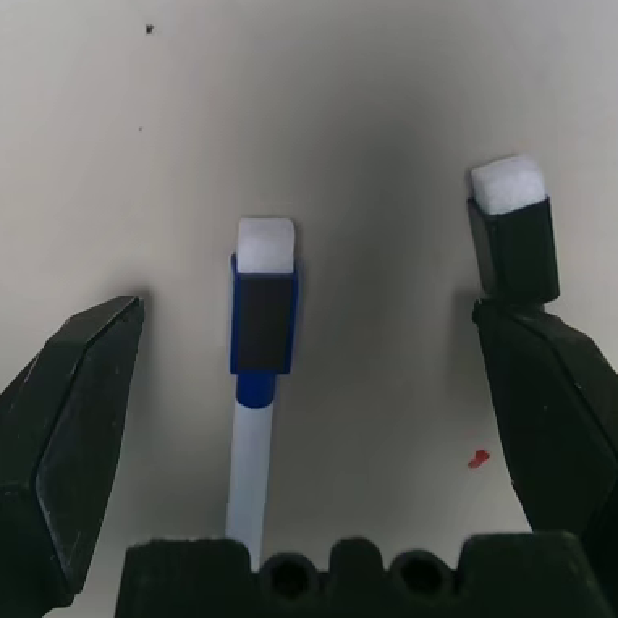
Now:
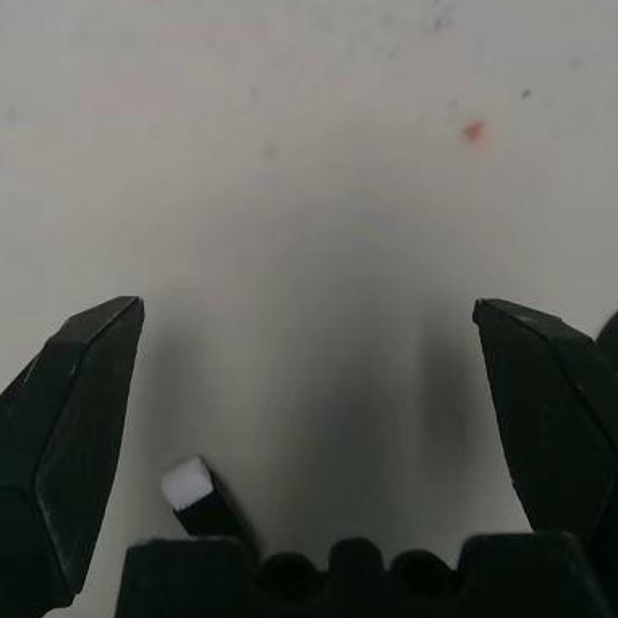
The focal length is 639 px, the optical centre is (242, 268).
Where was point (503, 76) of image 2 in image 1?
out of view
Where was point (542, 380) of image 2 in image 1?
on the gripper
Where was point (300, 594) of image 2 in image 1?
on the gripper
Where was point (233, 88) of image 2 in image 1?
out of view
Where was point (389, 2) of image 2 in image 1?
out of view
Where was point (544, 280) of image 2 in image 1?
out of view
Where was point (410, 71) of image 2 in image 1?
out of view
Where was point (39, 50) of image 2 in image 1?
out of view
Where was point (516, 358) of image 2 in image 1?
on the gripper
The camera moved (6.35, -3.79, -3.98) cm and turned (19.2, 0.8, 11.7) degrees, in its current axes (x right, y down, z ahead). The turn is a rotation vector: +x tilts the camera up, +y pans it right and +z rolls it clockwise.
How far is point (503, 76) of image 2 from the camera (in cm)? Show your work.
Match in image 1: out of view, so can't triangulate
Depth by eye ~ 16.3 cm
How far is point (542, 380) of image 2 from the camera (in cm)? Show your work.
Match in image 1: it moves with the camera, so can't triangulate
Depth by eye ~ 9.5 cm
